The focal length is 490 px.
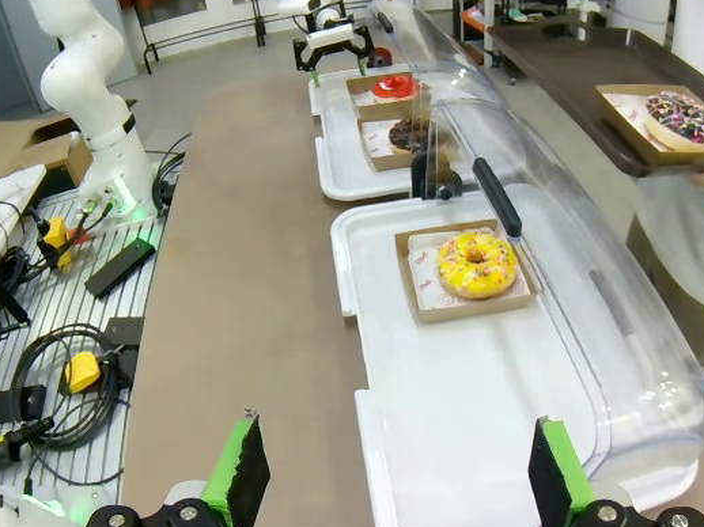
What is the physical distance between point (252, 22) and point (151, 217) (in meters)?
3.431

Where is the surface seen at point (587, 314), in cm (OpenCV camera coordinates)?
(15.7, 3.3, 30.4)

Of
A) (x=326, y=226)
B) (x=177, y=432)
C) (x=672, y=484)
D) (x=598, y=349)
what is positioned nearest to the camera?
(x=598, y=349)

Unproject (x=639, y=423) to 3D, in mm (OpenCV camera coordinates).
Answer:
(174, 95, 254)

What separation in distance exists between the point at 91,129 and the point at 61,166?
1.709 meters

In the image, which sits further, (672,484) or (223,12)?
(223,12)

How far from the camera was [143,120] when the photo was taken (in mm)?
2984

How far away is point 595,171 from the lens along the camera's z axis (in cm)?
216.5

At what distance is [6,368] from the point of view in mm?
747

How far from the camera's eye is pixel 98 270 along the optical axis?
0.878 m

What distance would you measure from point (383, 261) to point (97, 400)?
19.04 inches

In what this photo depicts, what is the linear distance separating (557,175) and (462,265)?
0.167m

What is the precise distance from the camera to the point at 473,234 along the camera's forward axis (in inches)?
22.93

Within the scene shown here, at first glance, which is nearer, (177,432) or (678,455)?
(678,455)

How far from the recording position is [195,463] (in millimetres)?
448

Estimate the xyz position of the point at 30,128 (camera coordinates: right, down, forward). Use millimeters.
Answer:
(-1969, -853, 2504)

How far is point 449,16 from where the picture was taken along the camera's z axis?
3.722 metres

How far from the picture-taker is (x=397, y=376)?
489 mm

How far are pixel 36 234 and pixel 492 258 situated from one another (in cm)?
103.5

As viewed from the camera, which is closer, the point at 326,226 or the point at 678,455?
the point at 678,455

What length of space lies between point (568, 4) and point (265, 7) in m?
2.395

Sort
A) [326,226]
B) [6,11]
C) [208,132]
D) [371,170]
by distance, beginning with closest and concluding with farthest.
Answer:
[326,226], [371,170], [208,132], [6,11]

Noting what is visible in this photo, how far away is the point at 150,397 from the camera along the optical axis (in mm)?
509
